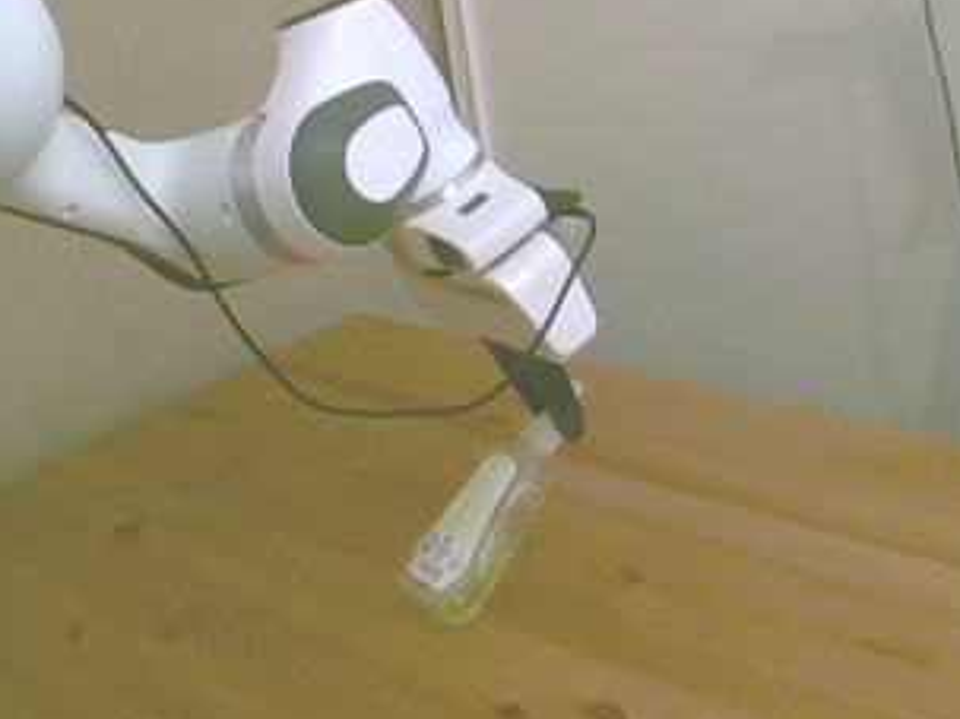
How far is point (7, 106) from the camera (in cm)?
53.7
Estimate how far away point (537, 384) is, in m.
0.86
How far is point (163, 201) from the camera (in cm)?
74.1
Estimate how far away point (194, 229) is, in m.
0.74
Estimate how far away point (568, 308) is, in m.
0.77
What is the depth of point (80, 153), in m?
0.69
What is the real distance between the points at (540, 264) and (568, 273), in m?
0.02
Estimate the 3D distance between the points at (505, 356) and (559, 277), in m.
0.13
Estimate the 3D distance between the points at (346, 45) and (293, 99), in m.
0.05
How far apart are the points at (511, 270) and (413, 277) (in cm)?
16.9
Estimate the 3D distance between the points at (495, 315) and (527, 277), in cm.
6.7
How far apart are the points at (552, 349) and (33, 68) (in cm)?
36.0
